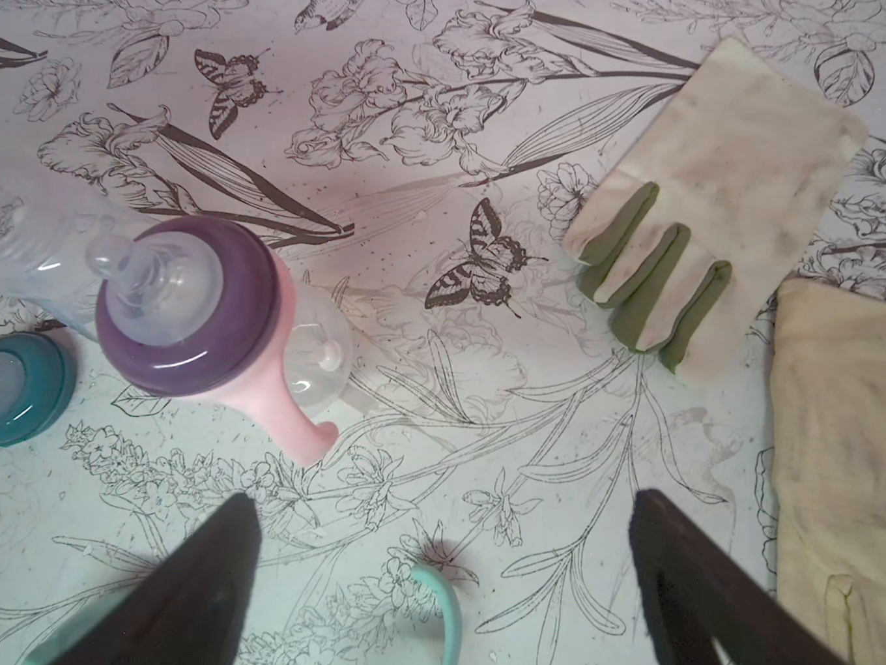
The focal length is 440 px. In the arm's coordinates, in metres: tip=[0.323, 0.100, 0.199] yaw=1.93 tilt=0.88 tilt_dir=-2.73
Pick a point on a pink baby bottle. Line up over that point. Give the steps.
Pink baby bottle: pixel (212, 329)
Spot straight below the gripper: (461, 491)
Error right in the picture ≈ -0.087 m
Error up in the picture ≈ 0.052 m
Picture right, in the arm's axes = (cos(yaw), sin(yaw)) = (cos(1.93), sin(1.93)) = (-0.352, 0.936)
Picture up, in the arm's axes = (-sin(yaw), cos(yaw)) = (-0.936, -0.352)
Move = error right * picture right + error up * picture up = -0.087 * (-0.352, 0.936) + 0.052 * (-0.936, -0.352) = (-0.018, -0.100) m
Target = tip + move = (0.323, 0.100) + (-0.018, -0.100) = (0.305, 0.000) m
Length of the move = sqrt((-0.018)^2 + (-0.100)^2) = 0.102 m
Lined up to begin with (within 0.02 m)? 0.102 >= 0.02, so no
